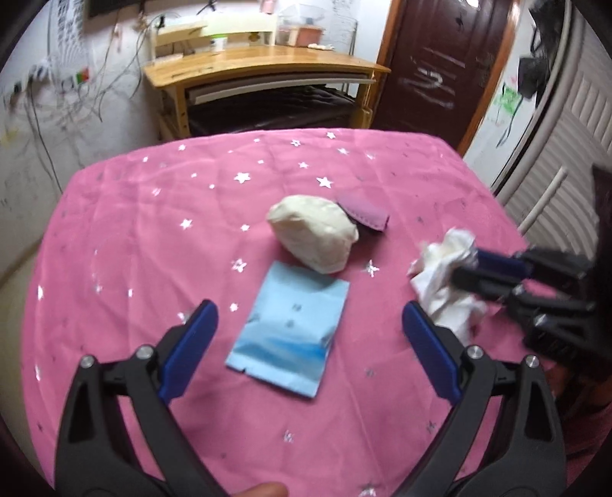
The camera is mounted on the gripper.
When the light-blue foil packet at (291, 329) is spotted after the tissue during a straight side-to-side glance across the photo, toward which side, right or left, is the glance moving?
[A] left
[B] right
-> A
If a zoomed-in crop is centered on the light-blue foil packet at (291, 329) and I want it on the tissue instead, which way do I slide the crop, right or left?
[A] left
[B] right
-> B
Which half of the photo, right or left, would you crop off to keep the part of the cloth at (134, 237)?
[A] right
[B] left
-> A
